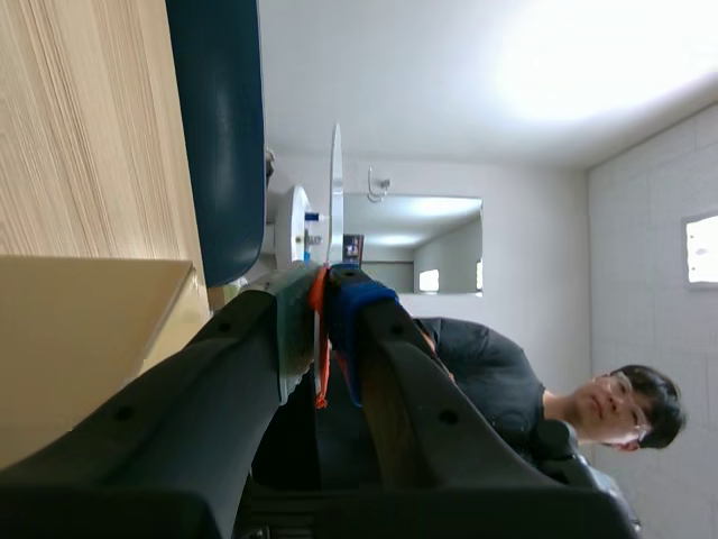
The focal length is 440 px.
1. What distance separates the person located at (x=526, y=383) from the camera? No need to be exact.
Its depth is about 44 inches.
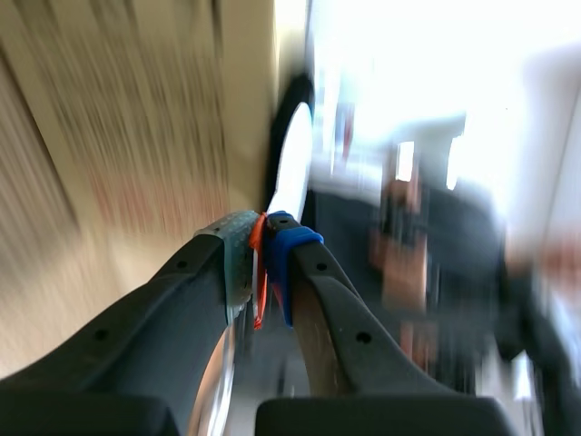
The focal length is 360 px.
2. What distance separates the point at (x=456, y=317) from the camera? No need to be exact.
Its depth is about 33 inches.
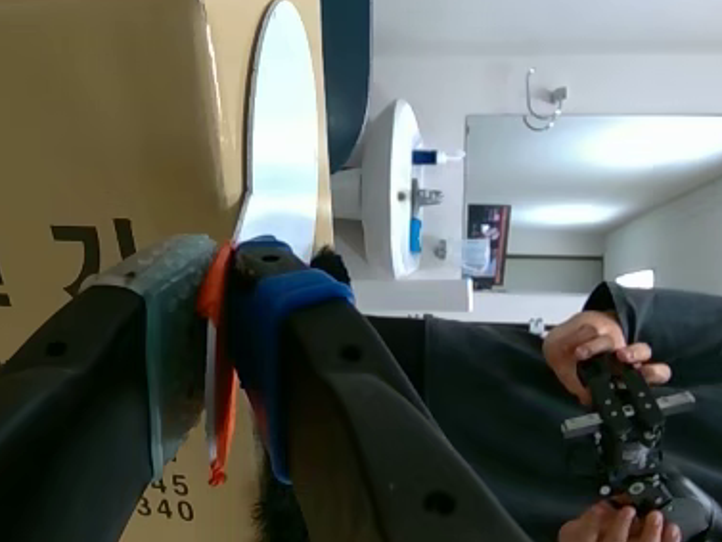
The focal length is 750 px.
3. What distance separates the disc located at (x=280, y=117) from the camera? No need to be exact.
Its depth is about 6 inches.
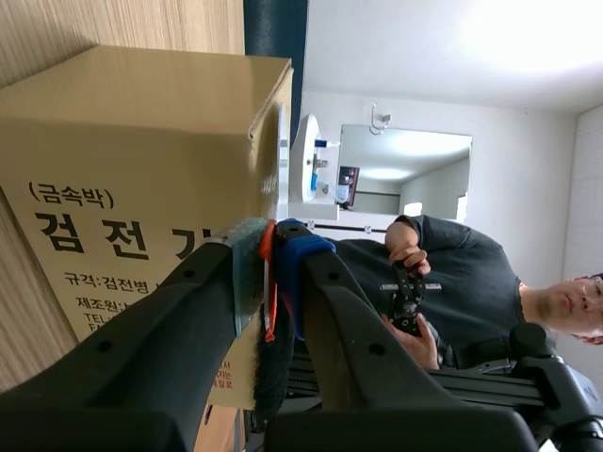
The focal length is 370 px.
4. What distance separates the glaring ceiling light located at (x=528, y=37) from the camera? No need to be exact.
Its depth is about 69 inches.
